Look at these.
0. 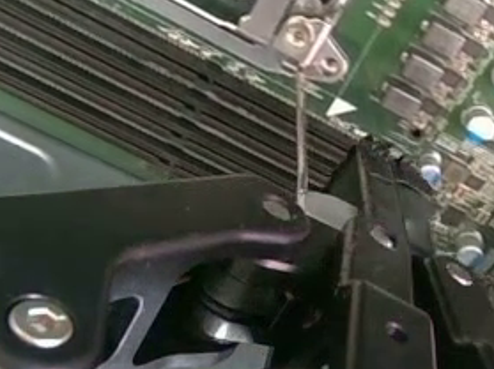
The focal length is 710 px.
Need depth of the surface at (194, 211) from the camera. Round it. 10 cm.
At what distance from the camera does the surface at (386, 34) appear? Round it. 19 cm.
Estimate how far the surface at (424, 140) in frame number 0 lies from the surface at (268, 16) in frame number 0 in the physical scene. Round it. 6 cm.
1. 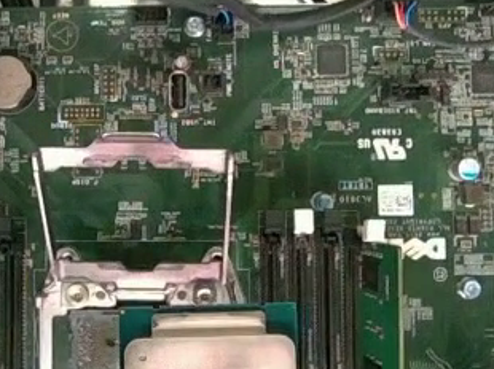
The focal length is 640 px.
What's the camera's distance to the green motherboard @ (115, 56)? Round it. 23 cm.
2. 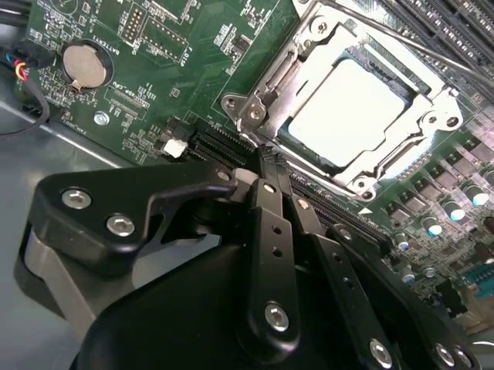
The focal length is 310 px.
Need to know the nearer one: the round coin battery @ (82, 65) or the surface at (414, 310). The surface at (414, 310).
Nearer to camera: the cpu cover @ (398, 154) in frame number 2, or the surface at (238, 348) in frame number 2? The surface at (238, 348) in frame number 2.
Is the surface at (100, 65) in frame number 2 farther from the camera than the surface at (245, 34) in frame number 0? No.
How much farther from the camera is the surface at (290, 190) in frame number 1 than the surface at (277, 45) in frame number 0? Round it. 5 cm.
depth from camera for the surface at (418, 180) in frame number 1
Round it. 24 cm.
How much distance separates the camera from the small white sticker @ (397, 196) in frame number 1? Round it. 24 cm.
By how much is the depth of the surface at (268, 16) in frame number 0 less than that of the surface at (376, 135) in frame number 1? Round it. 5 cm.
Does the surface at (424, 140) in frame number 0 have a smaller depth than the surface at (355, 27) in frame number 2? No.
